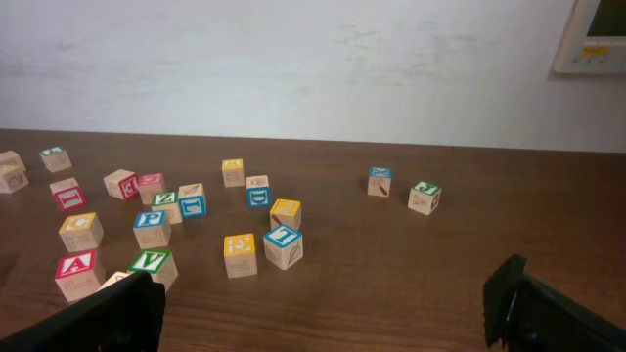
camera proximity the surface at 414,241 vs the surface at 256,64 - The surface at 414,241
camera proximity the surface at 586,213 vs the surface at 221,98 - The surface at 586,213
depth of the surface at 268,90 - 61.9 cm
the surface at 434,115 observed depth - 60.9 cm
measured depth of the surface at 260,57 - 59.0 cm
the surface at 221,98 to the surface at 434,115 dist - 42.0 cm
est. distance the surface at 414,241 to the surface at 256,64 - 42.4 cm
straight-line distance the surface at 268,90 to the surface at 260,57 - 6.3 cm
